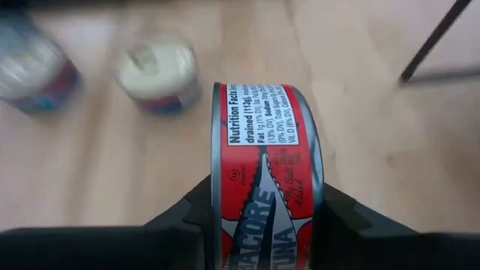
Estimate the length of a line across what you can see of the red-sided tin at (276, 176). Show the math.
Real size ≈ 3.4 cm
Opposite edges: (211, 176), (322, 176)
Size in the image = 322 - 211 = 111 px
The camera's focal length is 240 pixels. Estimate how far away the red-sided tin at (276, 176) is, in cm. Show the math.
Depth = focal length * real size / size in the image = 240 * 3.4 / 111 = 7.4 cm
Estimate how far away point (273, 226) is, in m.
0.07
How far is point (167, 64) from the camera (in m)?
0.25
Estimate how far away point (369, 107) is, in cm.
25.3
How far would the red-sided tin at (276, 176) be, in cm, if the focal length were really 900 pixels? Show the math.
Depth = focal length * real size / size in the image = 900 * 3.4 / 111 = 27.6 cm
